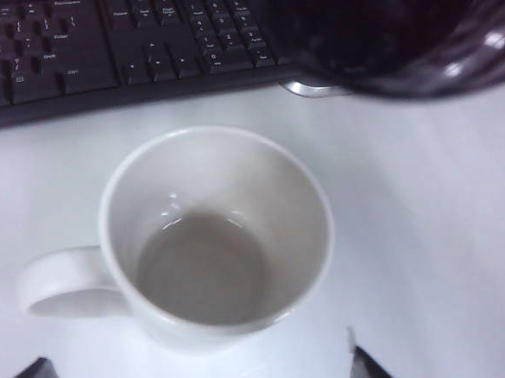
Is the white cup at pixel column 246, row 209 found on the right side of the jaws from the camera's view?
yep
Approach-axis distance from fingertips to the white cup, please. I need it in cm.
10.6 cm
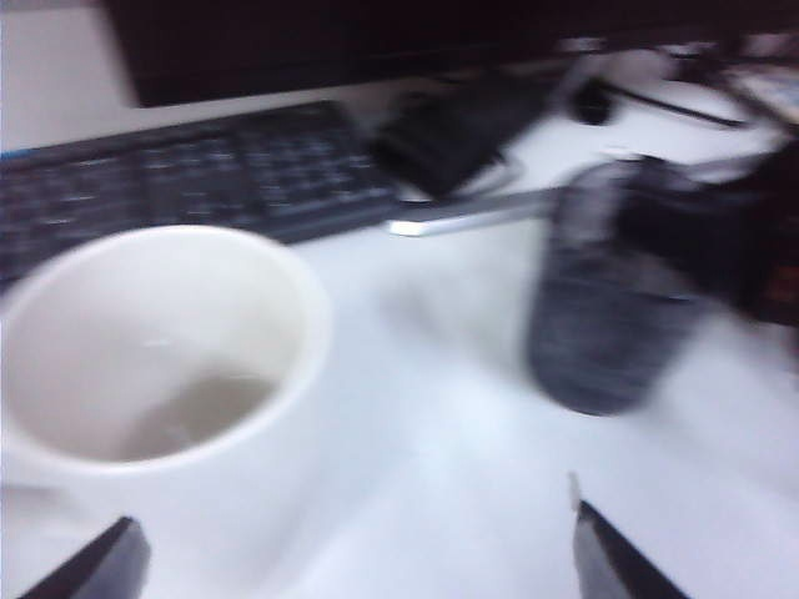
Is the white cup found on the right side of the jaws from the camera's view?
nope
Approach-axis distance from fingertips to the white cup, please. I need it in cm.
10.1 cm
